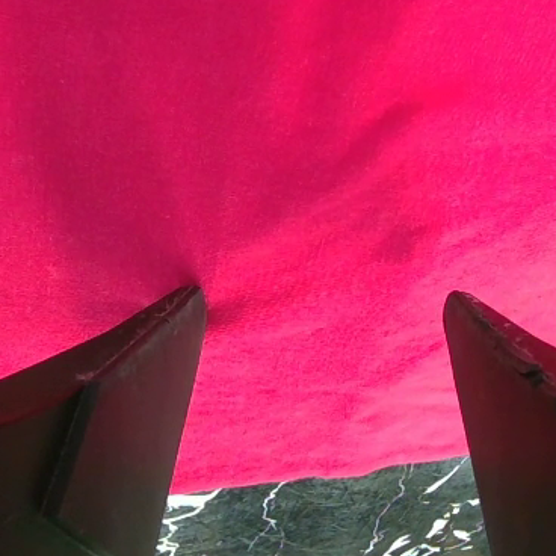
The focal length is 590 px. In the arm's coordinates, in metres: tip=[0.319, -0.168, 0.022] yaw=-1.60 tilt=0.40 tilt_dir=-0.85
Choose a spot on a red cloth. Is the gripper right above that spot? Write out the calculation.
Red cloth: at (328, 92)
Spot straight below the gripper: (312, 284)
Error right in the image: about 0.003 m
Error up in the image: about 0.053 m
Image right, in the arm's axes = (cos(yaw), sin(yaw)) = (cos(-1.60), sin(-1.60)) = (-0.029, -1.000)
Image up, in the arm's axes = (-sin(yaw), cos(yaw)) = (1.000, -0.029)
Move = error right * image right + error up * image up = 0.003 * (-0.029, -1.000) + 0.053 * (1.000, -0.029) = (0.053, -0.005) m
New position = tip + move = (0.319, -0.168) + (0.053, -0.005) = (0.372, -0.173) m
Distance to move = sqrt(0.053^2 + (-0.005)^2) = 0.053 m
Lined up (within 0.02 m)? 0.053 >= 0.02, so no
